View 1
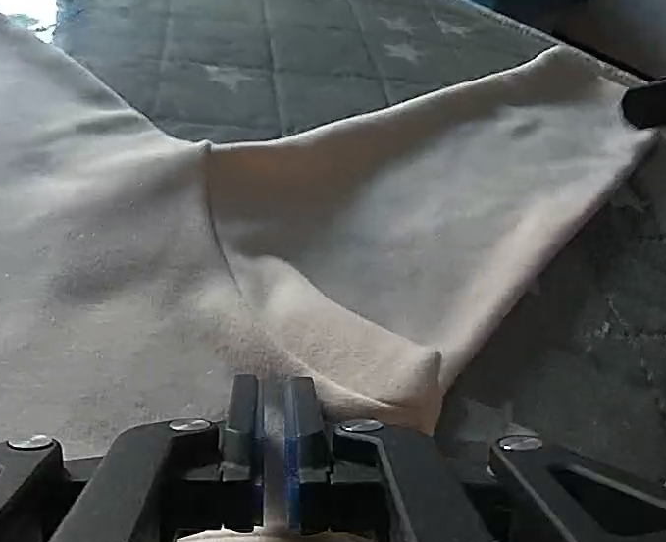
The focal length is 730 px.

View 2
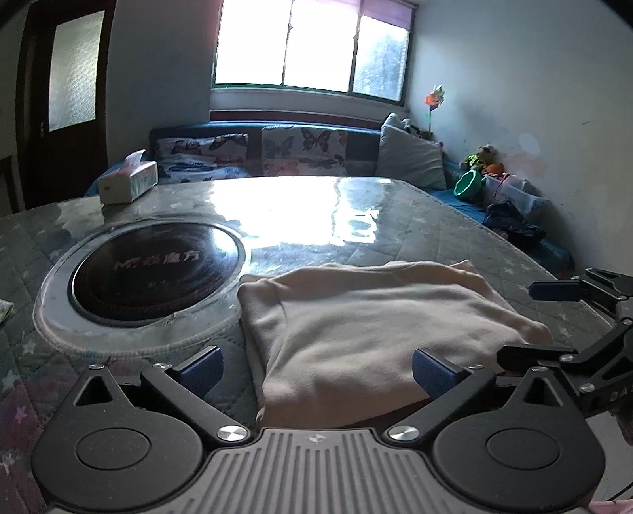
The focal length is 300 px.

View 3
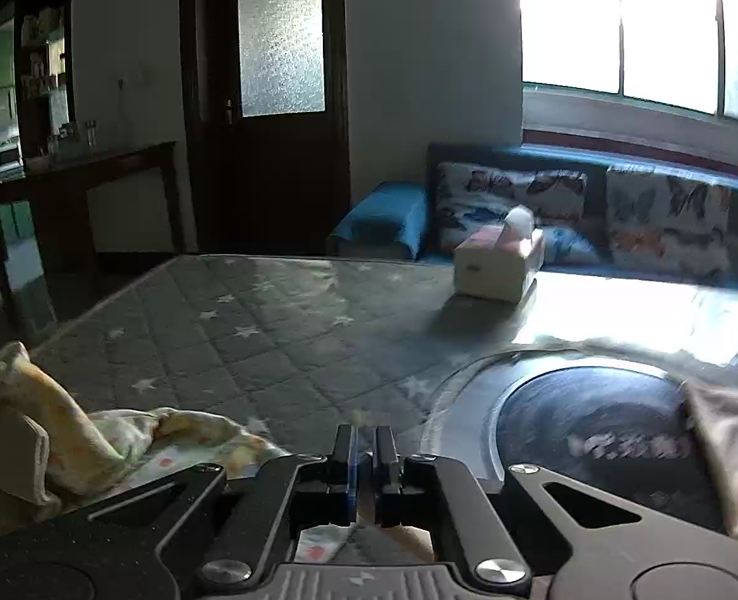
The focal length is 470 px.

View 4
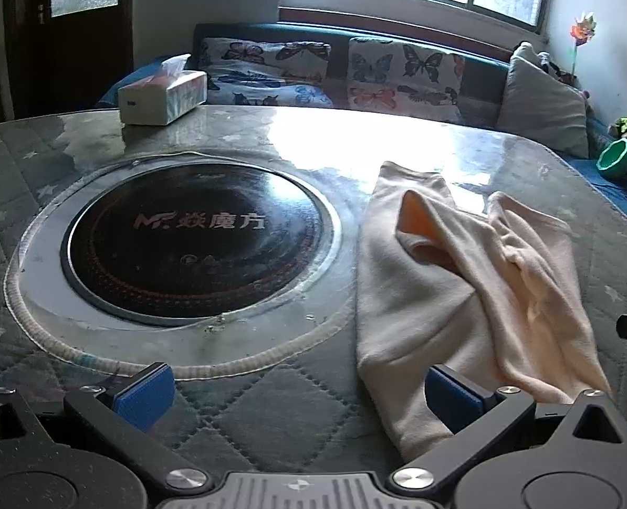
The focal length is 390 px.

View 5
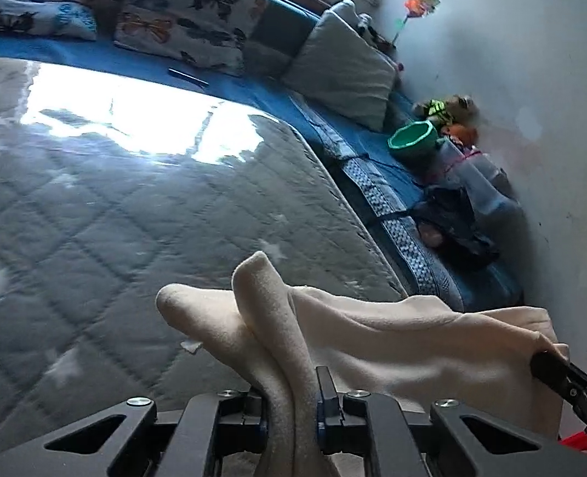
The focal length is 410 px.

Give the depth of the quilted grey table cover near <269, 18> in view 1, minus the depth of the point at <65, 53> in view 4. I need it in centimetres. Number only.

-138.2

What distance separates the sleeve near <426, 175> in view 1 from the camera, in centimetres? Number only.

26.7

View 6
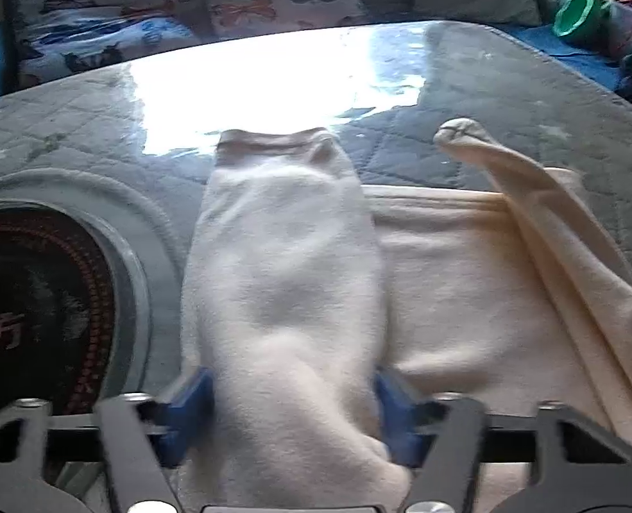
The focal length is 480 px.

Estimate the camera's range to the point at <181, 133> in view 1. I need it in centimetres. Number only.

27.2

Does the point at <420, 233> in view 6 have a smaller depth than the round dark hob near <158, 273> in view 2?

yes

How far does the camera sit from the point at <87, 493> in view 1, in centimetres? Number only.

8.6

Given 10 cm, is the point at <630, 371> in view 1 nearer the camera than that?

no

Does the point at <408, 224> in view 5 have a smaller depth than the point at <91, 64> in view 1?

no

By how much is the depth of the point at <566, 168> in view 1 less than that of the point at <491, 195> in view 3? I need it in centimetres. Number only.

147.6

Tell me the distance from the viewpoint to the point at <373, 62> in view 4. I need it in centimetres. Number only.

171.1

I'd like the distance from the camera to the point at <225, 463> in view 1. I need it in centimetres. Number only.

10.9

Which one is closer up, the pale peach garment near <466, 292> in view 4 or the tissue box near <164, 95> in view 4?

pale peach garment

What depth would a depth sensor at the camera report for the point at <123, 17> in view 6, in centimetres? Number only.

138.5

